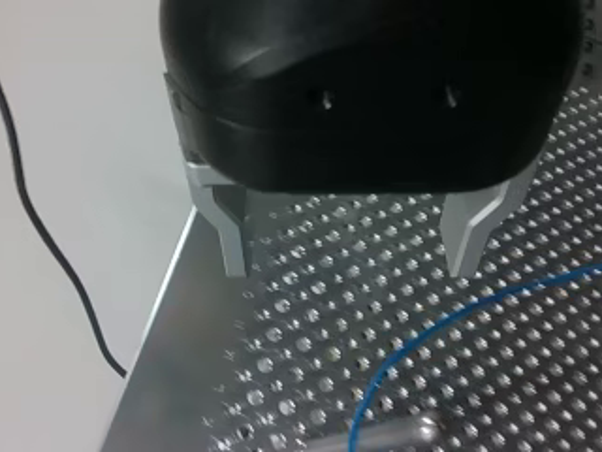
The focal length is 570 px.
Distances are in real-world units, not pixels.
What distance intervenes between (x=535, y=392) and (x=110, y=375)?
27.8cm

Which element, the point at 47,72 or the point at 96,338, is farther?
the point at 47,72

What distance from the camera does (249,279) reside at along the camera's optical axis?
0.365 meters

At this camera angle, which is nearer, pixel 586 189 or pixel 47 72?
pixel 47 72

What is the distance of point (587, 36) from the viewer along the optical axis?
0.554 metres

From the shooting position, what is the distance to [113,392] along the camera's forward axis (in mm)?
319

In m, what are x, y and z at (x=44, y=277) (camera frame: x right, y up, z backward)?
(-0.150, -0.030, -0.335)

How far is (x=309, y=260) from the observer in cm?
38.2

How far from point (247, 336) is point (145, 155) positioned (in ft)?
0.452

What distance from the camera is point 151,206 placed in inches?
14.51

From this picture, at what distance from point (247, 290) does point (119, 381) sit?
0.301ft

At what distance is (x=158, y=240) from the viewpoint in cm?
36.1

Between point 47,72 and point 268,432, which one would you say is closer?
point 268,432

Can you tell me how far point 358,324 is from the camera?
37.3 centimetres

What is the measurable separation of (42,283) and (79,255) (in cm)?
2.6

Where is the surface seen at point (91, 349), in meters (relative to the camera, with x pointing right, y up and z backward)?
(-0.119, -0.070, -0.325)

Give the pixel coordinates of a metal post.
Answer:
(390, 434)

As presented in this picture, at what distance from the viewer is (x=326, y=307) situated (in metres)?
0.372
